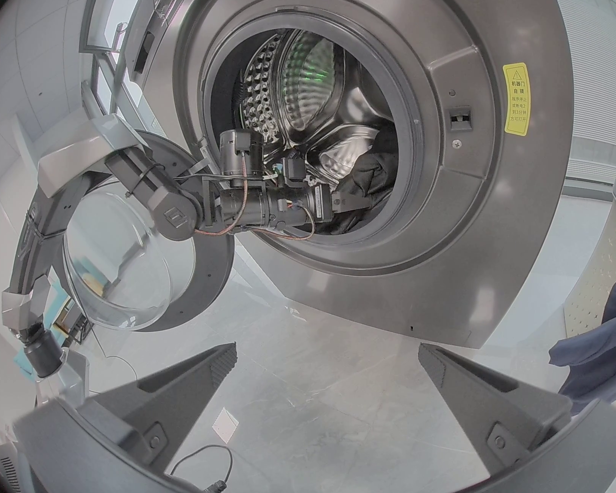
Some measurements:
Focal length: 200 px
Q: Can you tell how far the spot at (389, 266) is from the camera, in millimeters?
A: Roughly 284 millimeters.
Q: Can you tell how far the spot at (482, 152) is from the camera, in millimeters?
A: Roughly 115 millimeters.
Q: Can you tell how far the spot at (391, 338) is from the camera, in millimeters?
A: Roughly 444 millimeters.
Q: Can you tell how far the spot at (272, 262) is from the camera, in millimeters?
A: Roughly 499 millimeters.
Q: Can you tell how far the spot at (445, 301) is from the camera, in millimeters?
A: Roughly 264 millimeters.
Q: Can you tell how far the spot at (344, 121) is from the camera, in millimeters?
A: Roughly 425 millimeters.
